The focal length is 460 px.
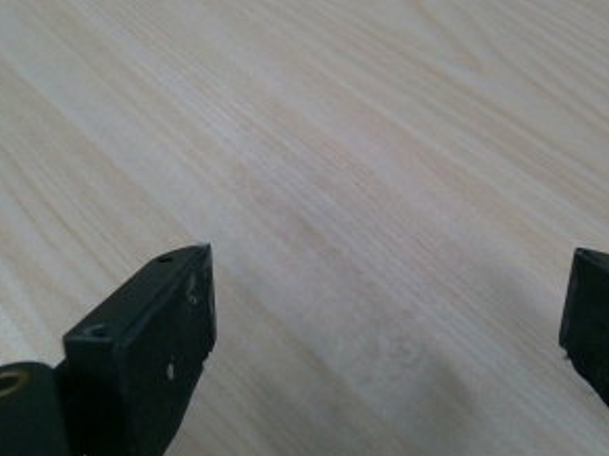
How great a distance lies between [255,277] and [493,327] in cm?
7.0

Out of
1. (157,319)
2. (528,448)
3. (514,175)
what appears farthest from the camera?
(514,175)

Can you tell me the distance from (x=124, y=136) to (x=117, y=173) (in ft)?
0.048

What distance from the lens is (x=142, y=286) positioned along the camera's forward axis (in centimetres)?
7.7

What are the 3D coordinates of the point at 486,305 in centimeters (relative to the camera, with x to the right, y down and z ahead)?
(5.4, 2.3, 13.0)

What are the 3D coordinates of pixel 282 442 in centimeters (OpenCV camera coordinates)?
(-0.5, 5.2, 11.0)

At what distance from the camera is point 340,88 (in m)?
0.167

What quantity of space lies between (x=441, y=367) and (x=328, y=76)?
111 millimetres

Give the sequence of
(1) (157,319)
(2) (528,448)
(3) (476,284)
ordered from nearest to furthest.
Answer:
(1) (157,319)
(2) (528,448)
(3) (476,284)

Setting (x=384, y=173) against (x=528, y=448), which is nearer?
(x=528, y=448)

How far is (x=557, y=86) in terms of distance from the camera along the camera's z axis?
0.178 meters

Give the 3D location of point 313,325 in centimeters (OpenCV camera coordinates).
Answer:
(0.3, 2.7, 12.4)

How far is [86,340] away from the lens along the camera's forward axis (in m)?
0.063

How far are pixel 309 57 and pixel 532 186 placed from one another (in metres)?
0.095

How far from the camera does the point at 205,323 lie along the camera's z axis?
0.311ft

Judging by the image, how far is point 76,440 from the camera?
0.222 ft

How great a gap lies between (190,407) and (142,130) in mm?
88

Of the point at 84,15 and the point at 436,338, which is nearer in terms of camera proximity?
the point at 436,338

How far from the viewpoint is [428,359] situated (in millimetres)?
121

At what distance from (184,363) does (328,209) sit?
0.073 m

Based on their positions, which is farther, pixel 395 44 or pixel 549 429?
pixel 395 44

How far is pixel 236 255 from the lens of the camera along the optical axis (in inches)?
5.22

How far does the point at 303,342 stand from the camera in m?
0.122
